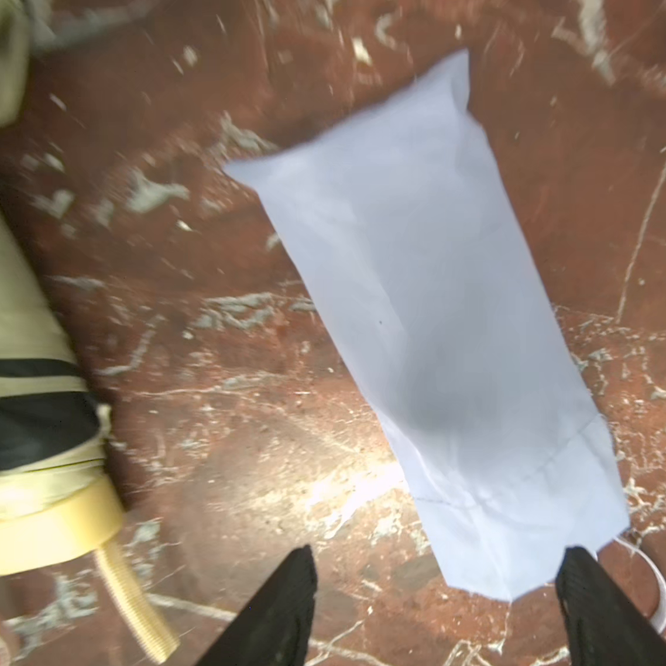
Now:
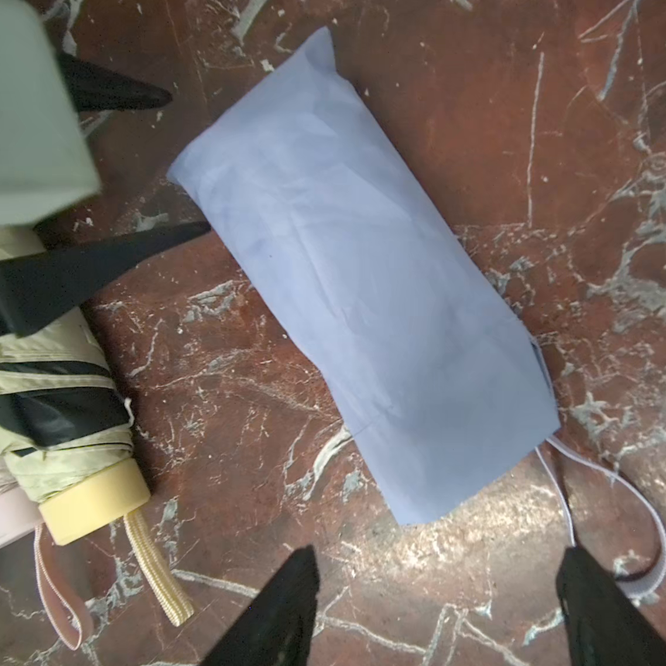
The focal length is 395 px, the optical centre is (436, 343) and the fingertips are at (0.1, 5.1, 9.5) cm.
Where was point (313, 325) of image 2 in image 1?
[411, 399]
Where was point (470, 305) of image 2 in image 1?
[567, 405]
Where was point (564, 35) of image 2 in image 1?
out of view
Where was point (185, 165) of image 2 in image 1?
[277, 176]
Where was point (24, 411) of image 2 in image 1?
out of view
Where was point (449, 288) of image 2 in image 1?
[556, 388]
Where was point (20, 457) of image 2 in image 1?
out of view
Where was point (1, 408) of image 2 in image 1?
out of view
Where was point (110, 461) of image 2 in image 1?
[82, 483]
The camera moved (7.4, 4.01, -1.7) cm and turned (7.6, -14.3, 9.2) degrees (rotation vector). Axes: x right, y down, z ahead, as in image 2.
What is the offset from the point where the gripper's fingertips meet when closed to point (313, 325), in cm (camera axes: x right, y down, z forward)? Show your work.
Match in image 1: (411, 399)
Lens distortion: small
Without the rotation = (411, 399) rotated by (-7.6, 14.3, -9.2) degrees = (525, 451)
Parallax in x = 525 - 313 = 212 px
Pixels from centre = 525 - 436 = 89 px
Depth = (focal length * move right - pixels from centre * move ahead) / parallax = (395 * 7.4 - 89 * (-1.7)) / 212 = (2923 - (-151.3)) / 212 = 3074.3 / 212 = 14.5 cm
Right of the camera = (x - centre x) * depth / focal length = (313 - 436) * 14.5 / 395 = -4.5 cm
Down from the camera = (y - centre y) * depth / focal length = (325 - 343) * 14.5 / 395 = -0.7 cm
From the fingertips = (right, down, depth) - fingertips = (-4.5, -0.7, 14.5) - (0.1, 5.1, 9.5) = (-4.6, -5.8, 5.0) cm
Between the fingers? no
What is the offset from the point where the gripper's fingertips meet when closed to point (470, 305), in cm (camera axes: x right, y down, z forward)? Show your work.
Match in image 1: (567, 405)
Lens distortion: small
Without the rotation = (567, 405) rotated by (-7.6, 14.3, -9.2) degrees = (710, 438)
Parallax in x = 710 - 470 = 240 px
Pixels from centre = 710 - 436 = 274 px
Depth = (focal length * move right - pixels from centre * move ahead) / parallax = (395 * 7.4 - 274 * (-1.7)) / 240 = (2923 - (-465.8)) / 240 = 3388.8 / 240 = 14.1 cm
Right of the camera ≈ 1.2 cm
Down from the camera ≈ -1.2 cm
From the fingertips = (right, down, depth) - fingertips = (1.2, -1.2, 14.1) - (0.1, 5.1, 9.5) = (1.1, -6.3, 4.6) cm
Between the fingers? no
